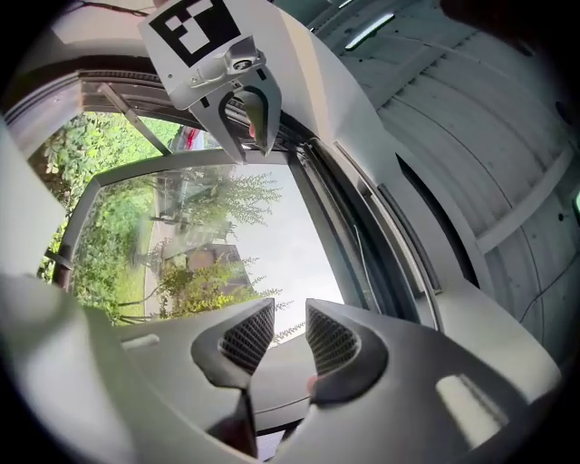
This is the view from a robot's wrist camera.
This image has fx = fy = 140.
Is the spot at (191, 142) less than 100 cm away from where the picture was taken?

No.

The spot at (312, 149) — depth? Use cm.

41.3 cm.

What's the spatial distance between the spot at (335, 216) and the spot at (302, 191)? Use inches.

5.5 in.

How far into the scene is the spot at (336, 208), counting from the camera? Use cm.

31.4 cm.

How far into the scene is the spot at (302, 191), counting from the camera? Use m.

0.400 m.

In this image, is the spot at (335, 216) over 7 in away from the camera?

Yes.

